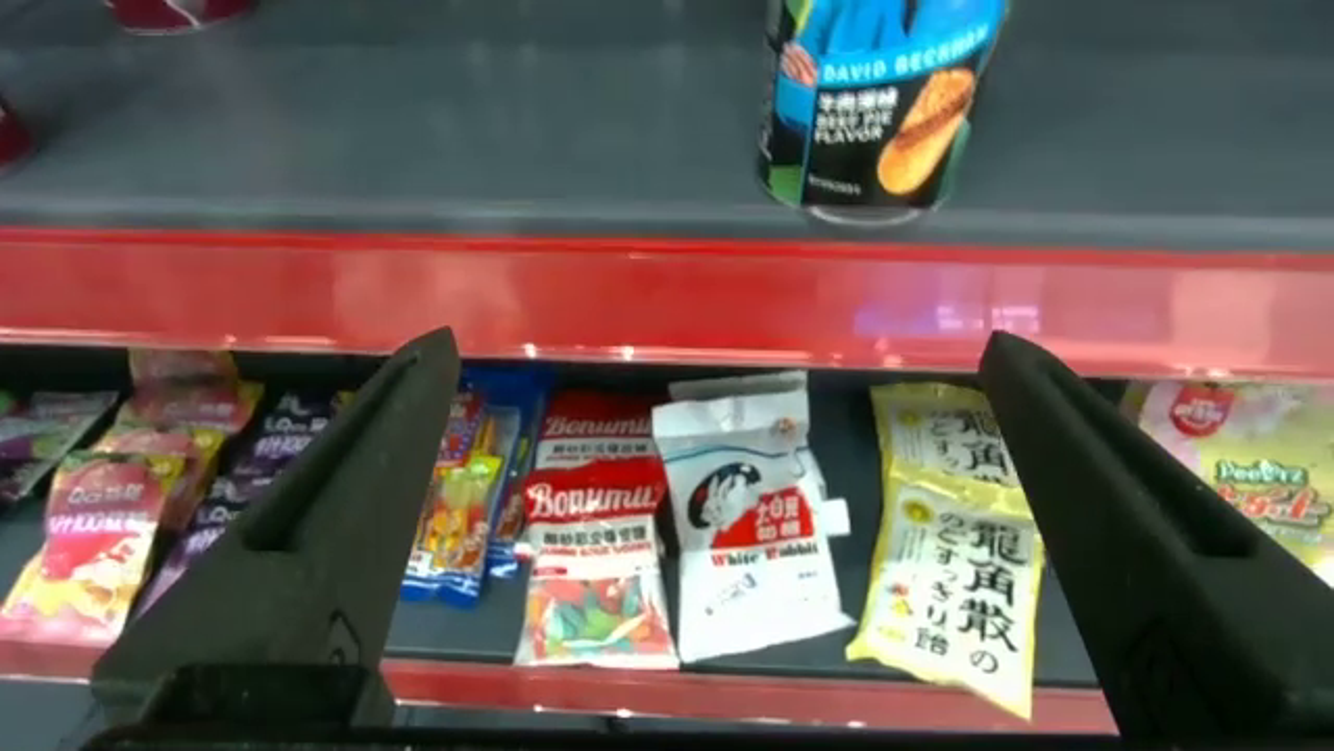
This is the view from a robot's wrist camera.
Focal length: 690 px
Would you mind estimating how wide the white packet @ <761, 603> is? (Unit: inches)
approx. 4.7in

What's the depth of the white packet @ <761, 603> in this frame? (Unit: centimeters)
approx. 54.9cm

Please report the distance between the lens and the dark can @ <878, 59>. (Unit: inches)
approx. 9.3in

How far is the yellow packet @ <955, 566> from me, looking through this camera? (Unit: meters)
approx. 0.566m

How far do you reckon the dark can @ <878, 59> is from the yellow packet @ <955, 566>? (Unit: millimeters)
approx. 456mm

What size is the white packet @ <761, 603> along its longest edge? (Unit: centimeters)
approx. 21.2cm

